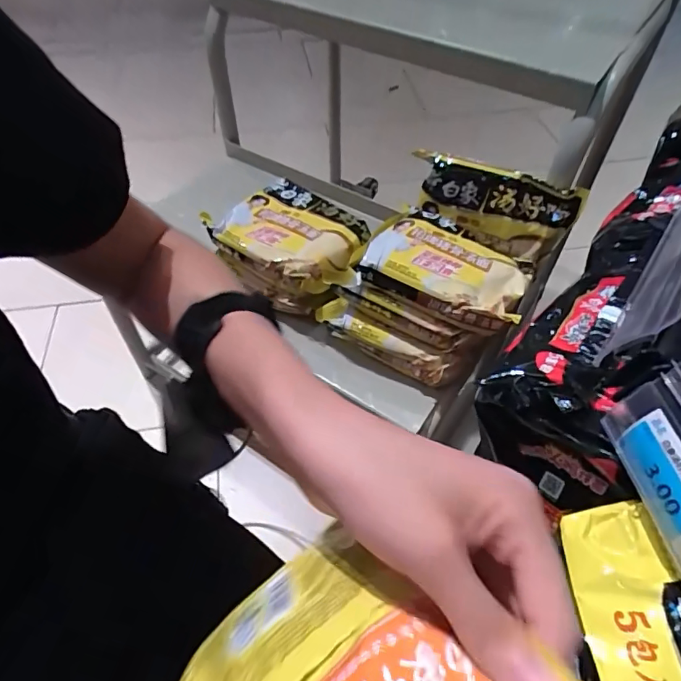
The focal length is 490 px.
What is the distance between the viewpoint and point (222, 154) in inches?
59.17

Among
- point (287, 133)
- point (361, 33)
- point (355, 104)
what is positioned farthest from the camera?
point (287, 133)

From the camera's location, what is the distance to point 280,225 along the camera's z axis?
549 millimetres

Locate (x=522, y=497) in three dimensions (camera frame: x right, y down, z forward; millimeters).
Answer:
(61, 52, 164)

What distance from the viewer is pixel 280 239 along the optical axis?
524 mm

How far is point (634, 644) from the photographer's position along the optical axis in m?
0.244

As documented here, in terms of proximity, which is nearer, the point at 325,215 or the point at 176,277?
the point at 176,277

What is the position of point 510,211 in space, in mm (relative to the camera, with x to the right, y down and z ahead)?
(174, -132, 503)

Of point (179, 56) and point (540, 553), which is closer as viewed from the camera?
point (540, 553)

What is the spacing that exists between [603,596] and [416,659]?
0.154 meters

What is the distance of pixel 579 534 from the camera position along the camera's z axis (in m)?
0.279

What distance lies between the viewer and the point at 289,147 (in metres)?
1.646

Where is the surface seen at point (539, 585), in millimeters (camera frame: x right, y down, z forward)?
(63, 78, 156)

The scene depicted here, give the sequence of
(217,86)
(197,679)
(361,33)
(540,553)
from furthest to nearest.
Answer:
1. (217,86)
2. (361,33)
3. (197,679)
4. (540,553)

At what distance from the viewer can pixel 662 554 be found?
26.0cm

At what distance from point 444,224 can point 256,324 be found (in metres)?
0.314

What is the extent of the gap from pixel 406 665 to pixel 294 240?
0.426 m

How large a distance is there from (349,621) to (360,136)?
4.645 ft

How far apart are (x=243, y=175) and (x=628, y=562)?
4.676 feet

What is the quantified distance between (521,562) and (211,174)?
1.608 m

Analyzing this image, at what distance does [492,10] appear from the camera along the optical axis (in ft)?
1.618

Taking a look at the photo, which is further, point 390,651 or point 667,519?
point 667,519

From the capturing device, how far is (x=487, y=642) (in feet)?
0.485
